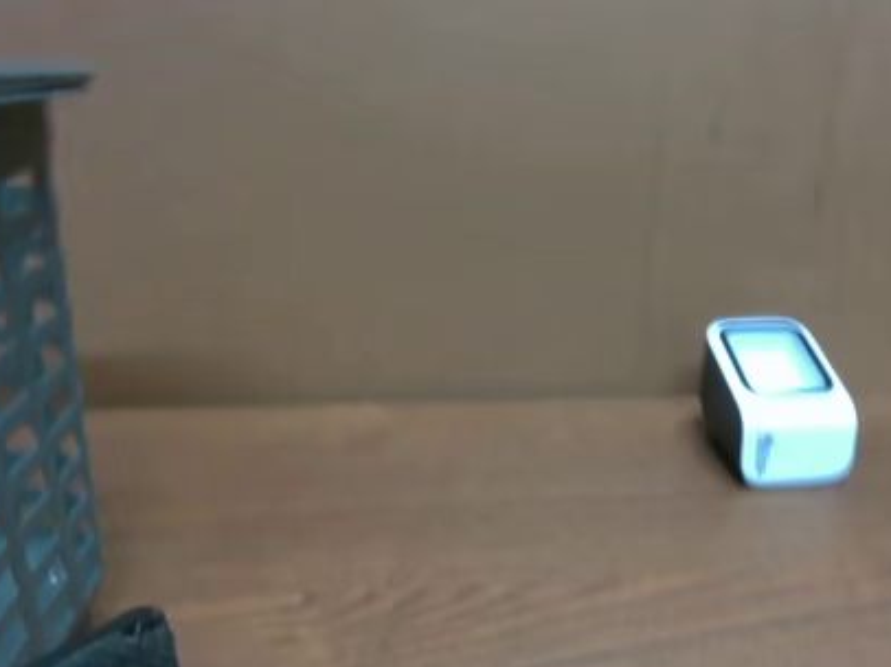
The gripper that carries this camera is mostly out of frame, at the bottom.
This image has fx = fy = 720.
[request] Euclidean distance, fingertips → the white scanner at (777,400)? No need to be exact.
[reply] 45 cm.
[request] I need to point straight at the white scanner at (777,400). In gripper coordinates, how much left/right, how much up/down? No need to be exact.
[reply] 17 cm right, then 15 cm down.
